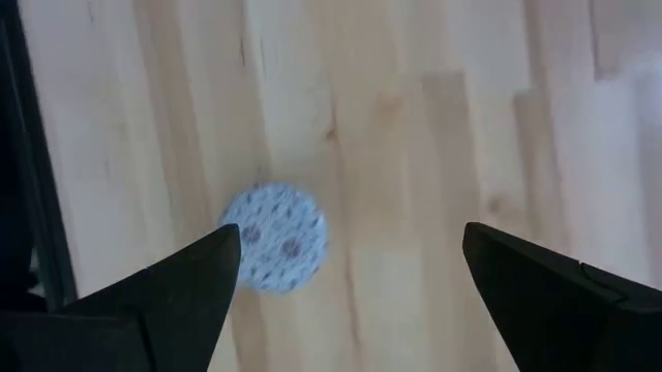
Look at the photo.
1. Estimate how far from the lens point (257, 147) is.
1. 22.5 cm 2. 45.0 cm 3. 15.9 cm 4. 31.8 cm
1.
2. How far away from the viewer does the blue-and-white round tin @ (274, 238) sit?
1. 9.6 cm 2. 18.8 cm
2.
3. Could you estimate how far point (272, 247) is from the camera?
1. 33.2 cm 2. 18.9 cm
2.
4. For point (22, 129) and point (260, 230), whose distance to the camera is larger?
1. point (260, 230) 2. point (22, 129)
2.
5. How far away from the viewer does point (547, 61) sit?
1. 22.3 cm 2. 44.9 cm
1.
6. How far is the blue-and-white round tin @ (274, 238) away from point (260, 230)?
0.9 cm
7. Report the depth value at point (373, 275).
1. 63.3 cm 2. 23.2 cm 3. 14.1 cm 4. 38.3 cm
2.
